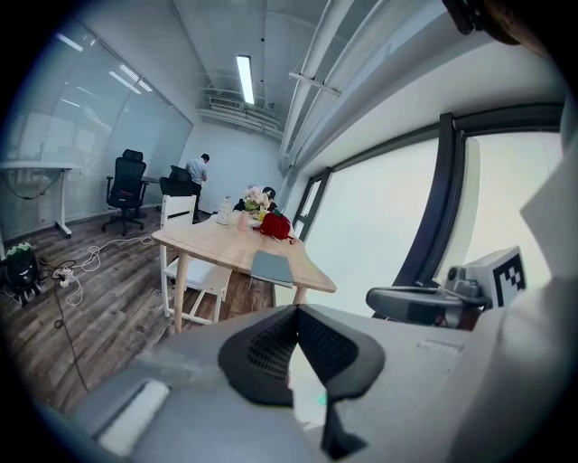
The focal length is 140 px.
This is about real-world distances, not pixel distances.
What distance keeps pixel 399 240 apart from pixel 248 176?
375.2 centimetres

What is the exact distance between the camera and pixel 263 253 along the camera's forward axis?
0.602m

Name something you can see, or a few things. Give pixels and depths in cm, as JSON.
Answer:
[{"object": "notebook", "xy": [272, 267], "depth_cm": 50.2}]

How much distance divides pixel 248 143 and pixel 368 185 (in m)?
3.661

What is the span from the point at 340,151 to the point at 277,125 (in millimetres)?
2695

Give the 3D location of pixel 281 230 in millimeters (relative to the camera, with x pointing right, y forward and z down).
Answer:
(-67, 965, -26)

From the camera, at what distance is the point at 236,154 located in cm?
335.4

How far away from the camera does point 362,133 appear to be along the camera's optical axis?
870 millimetres

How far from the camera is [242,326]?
0.071m

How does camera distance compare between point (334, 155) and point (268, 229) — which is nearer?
point (268, 229)

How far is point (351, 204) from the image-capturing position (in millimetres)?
1241

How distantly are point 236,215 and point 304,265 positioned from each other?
0.908 metres

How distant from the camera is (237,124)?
10.398 ft

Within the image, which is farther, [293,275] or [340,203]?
[340,203]

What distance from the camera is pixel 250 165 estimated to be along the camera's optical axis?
3484mm

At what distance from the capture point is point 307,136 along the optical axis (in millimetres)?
1556

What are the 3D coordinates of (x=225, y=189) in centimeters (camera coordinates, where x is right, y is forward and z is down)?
(-182.3, 348.4, -124.0)

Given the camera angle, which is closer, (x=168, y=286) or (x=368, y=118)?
(x=368, y=118)
